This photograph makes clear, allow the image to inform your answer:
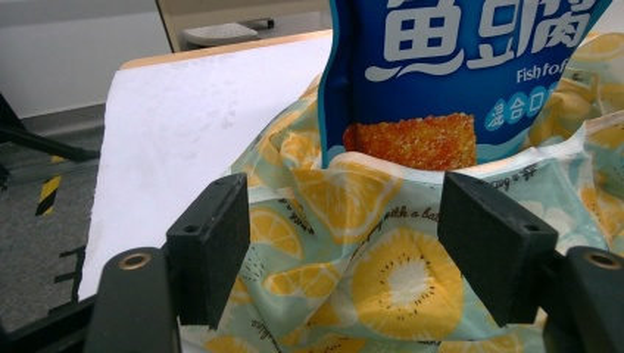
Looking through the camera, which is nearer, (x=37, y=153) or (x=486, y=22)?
(x=486, y=22)

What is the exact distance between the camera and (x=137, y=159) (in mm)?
297

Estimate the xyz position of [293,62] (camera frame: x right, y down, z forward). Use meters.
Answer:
(-0.026, -0.157, 0.439)

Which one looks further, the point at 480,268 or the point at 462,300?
the point at 462,300

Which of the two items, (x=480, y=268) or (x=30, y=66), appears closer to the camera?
(x=480, y=268)

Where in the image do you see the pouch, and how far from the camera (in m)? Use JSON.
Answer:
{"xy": [458, 66], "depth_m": 0.145}

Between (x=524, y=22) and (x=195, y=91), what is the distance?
33.9 cm

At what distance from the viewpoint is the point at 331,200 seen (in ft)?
0.46

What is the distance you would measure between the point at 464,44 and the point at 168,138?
0.909 feet

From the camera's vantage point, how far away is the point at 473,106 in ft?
0.52

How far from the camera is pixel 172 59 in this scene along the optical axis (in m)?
0.49

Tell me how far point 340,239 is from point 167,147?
235 millimetres

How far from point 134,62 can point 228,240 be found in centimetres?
49.7

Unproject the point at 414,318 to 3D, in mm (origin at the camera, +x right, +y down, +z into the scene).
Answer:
(45, 62, 140)

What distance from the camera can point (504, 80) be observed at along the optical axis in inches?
6.21

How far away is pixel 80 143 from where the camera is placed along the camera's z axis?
1.26 metres

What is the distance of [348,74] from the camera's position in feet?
0.46

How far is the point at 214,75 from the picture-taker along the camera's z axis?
16.26 inches
